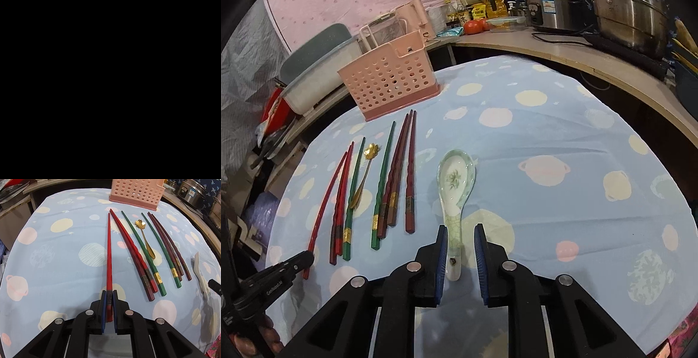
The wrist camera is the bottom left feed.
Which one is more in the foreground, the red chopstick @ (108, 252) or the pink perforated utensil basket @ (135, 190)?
red chopstick

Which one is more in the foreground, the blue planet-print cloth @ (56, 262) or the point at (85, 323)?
point at (85, 323)

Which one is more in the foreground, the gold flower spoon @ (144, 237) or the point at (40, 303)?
point at (40, 303)

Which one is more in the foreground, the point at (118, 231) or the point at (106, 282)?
point at (106, 282)

